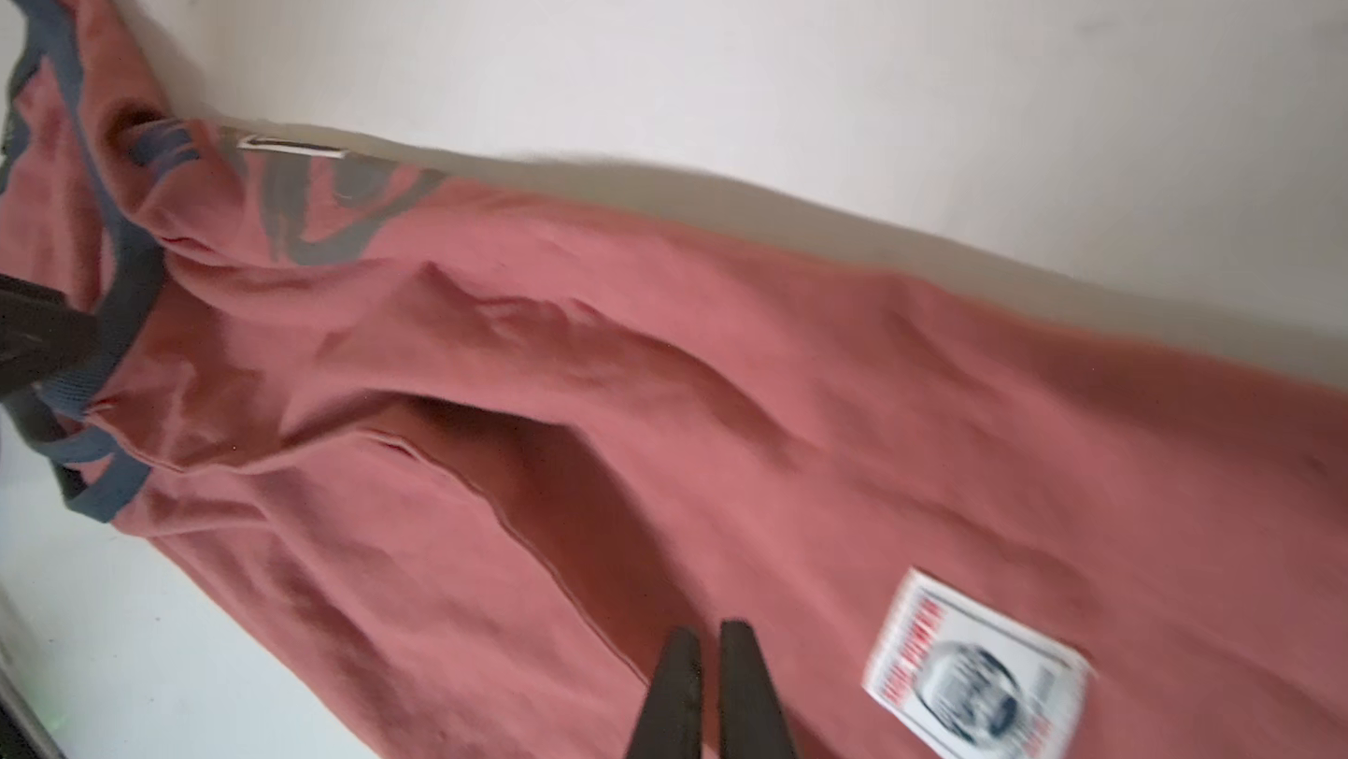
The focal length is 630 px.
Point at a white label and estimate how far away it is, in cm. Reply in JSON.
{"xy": [980, 681], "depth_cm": 14.2}
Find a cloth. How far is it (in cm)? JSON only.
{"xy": [482, 428], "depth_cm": 19.8}
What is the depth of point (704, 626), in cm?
17.7
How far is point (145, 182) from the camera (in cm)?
27.4
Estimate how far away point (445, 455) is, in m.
0.187
